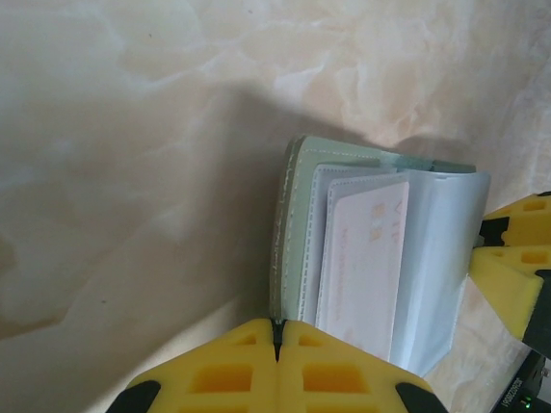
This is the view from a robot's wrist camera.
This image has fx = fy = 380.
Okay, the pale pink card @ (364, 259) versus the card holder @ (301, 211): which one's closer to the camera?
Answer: the card holder
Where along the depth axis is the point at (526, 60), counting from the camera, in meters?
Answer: about 0.232 m
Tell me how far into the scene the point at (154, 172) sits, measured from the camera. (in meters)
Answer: about 0.085 m
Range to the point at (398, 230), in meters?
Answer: about 0.139 m
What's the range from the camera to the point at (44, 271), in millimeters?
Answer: about 74 mm
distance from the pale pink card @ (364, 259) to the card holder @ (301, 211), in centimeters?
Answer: about 3.9 cm
